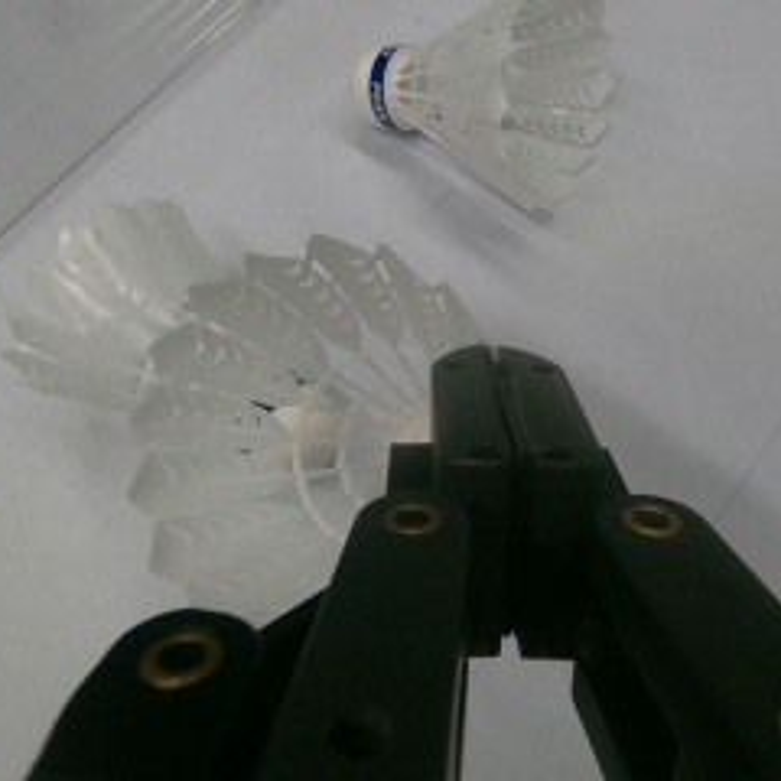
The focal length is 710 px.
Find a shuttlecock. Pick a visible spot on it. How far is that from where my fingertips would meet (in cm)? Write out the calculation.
Where the fingertips would meet: at (491, 431), depth ≈ 11.2 cm
Shuttlecock: at (499, 89), depth ≈ 17.6 cm
Forward = object depth - fingertip depth = 17.6 - 11.2 = 6.4 cm
Right of the fingertips ≈ 0.7 cm
Down from the fingertips ≈ -8.1 cm
Straight-line distance = √(forward² + right² + down²) = √(6.4² + 0.7² + (-8.1)²) = 10.3 cm
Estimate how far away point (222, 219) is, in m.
0.24
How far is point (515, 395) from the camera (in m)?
0.10
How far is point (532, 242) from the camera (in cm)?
21.4
